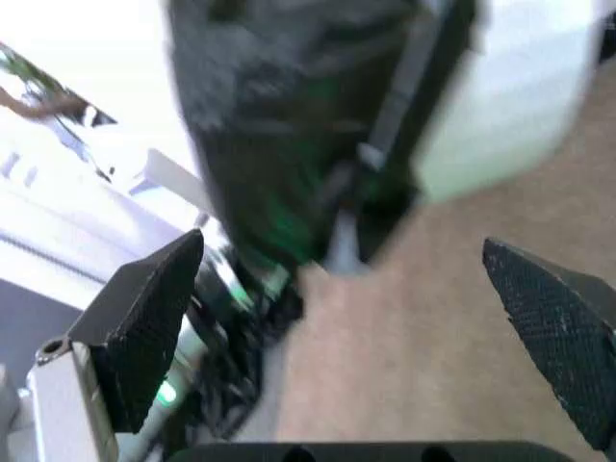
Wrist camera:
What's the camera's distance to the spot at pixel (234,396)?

0.906 m

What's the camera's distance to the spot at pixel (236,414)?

0.914 m

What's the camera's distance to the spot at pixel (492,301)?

0.483 m

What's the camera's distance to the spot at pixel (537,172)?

0.489 m

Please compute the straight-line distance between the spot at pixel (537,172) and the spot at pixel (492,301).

0.171 m

